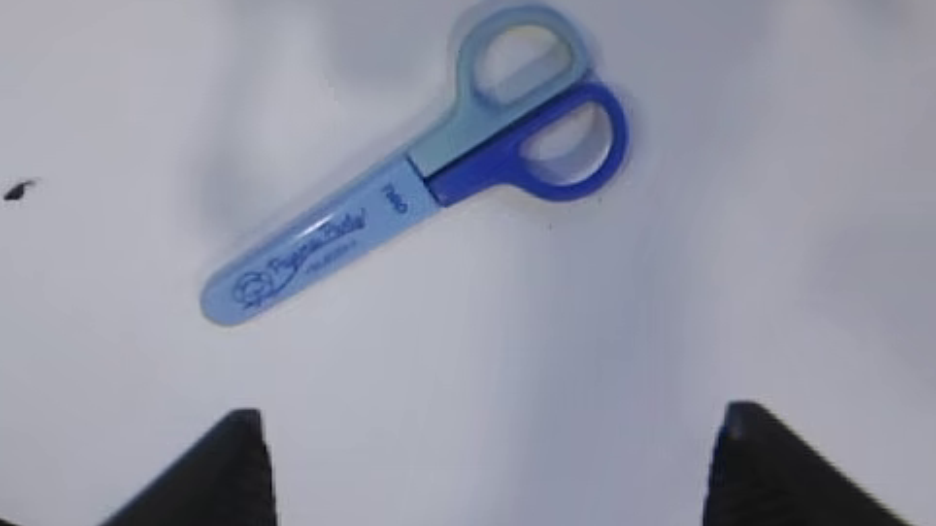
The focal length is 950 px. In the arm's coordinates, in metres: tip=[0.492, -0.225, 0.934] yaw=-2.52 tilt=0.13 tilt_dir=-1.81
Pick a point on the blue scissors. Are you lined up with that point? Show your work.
Blue scissors: at (418, 183)
Where the gripper would land: (429, 159)
Gap right in the picture ≈ -0.003 m
Gap up in the picture ≈ -0.005 m
Picture right, in the arm's axes = (cos(yaw), sin(yaw)) = (cos(-2.52), sin(-2.52)) = (-0.813, -0.582)
Picture up, in the arm's axes = (-sin(yaw), cos(yaw)) = (0.582, -0.813)
Move = gap right * picture right + gap up * picture up = -0.003 * (-0.813, -0.582) + (-0.005) * (0.582, -0.813) = (0.000, 0.006) m
Goal = tip + move = (0.492, -0.225) + (0.000, 0.006) = (0.492, -0.219) m
Distance to move = sqrt(0.000^2 + 0.006^2) = 0.006 m
Lined up (within 0.02 m)? 0.006 < 0.02, so yes
